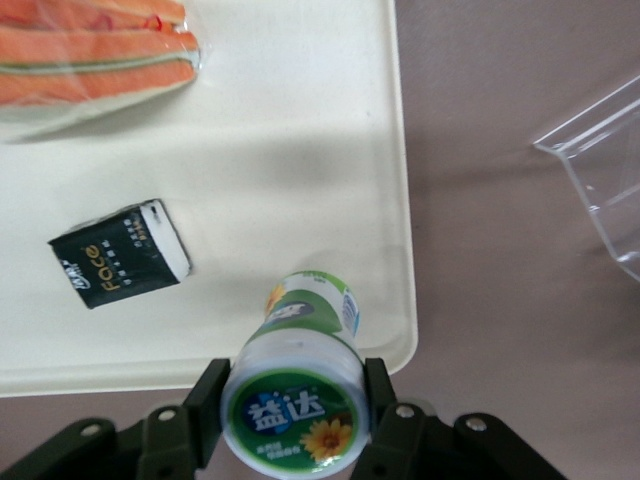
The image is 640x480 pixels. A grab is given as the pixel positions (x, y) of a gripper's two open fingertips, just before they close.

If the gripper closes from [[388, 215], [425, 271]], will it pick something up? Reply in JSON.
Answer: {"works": false, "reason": "slips"}

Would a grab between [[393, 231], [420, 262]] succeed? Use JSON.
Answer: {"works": false, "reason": "slips"}

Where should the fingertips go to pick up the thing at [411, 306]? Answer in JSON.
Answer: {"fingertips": [[385, 247], [429, 247]]}

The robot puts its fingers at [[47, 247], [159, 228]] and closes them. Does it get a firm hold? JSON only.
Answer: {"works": false, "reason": "finger_hits_object"}

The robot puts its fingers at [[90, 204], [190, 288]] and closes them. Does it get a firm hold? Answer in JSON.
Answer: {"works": true}

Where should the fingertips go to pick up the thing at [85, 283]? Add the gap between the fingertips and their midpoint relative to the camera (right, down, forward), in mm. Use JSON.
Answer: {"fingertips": [[101, 199], [156, 295]], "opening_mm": 75, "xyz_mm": [-133, 6, 262]}

